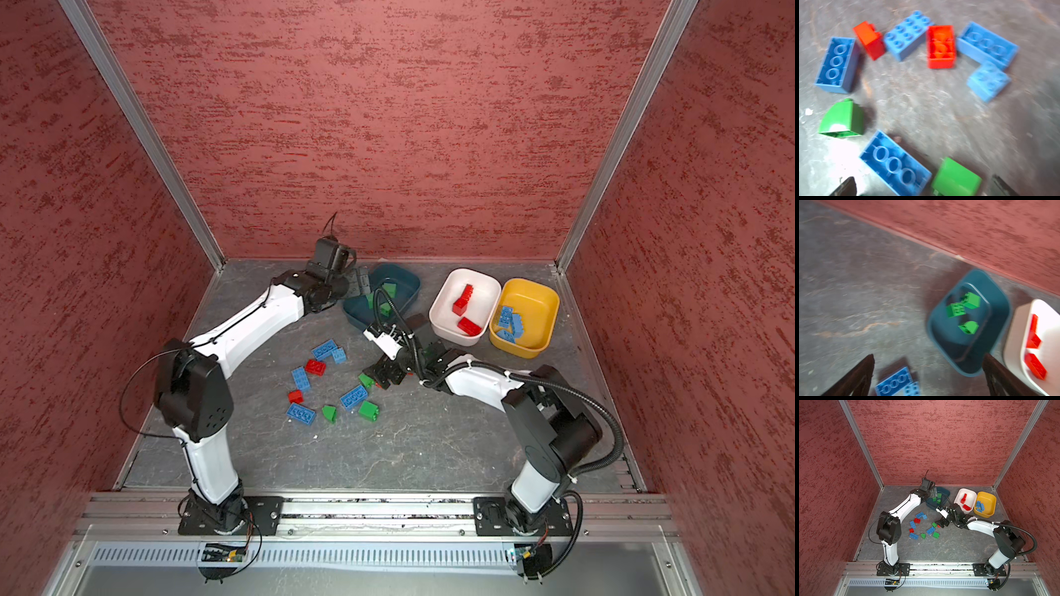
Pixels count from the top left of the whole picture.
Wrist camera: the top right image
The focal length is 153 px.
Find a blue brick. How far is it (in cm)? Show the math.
Position in the image: (895, 167)
Opposite edges: (867, 144), (922, 190)
Span in pixels = √((922 − 867)² + (190 − 144)²) = 72 px
Actual span ≈ 6.5 cm
Depth = focal length × actual span ÷ span in pixels = 153 × 6.5 ÷ 72 = 13.8 cm
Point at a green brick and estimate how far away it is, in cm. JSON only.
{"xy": [955, 182], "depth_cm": 13.3}
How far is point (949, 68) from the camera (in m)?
0.202
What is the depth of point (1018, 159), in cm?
16.1
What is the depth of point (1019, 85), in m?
0.190
